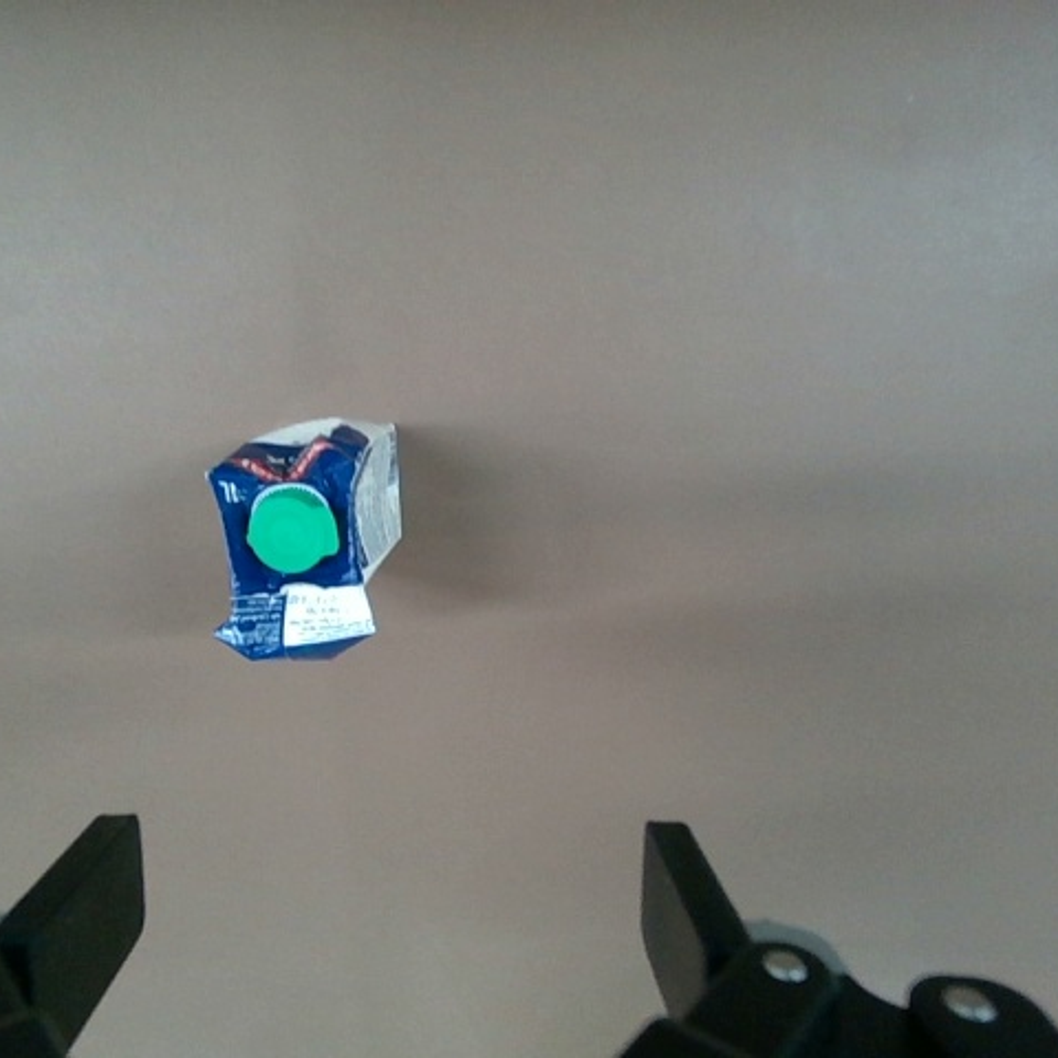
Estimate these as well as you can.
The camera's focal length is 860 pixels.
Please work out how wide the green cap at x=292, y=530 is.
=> 3.3 cm
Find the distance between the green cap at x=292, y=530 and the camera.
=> 32.2 cm
